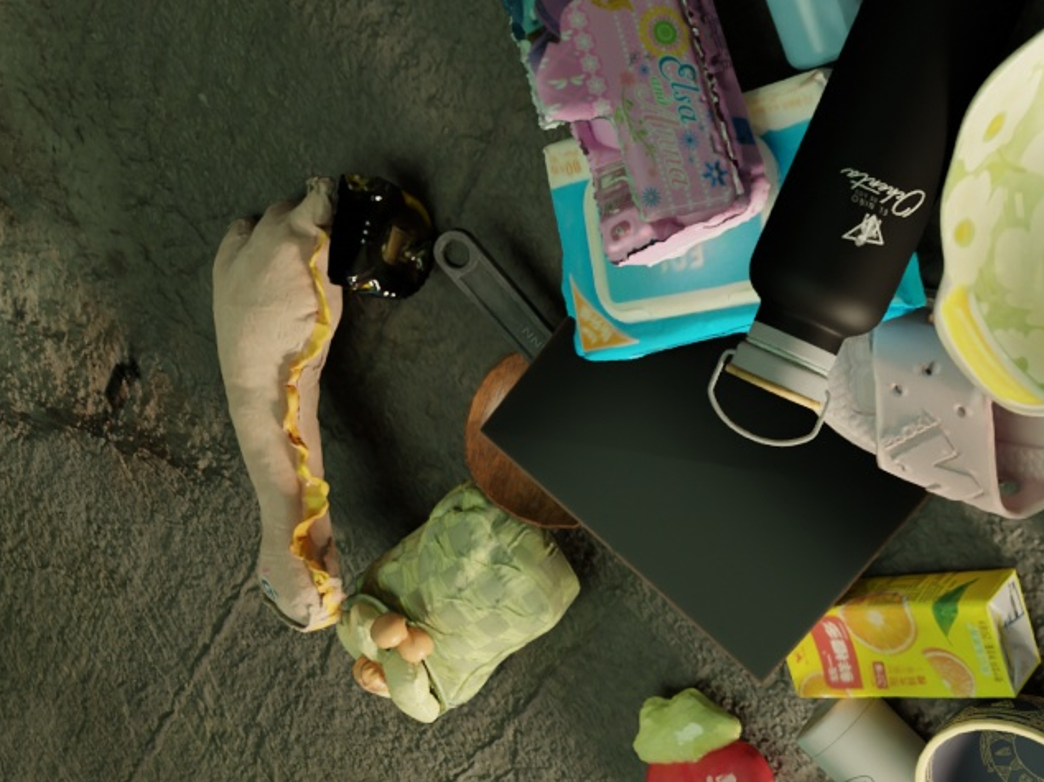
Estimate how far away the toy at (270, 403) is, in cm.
91.6
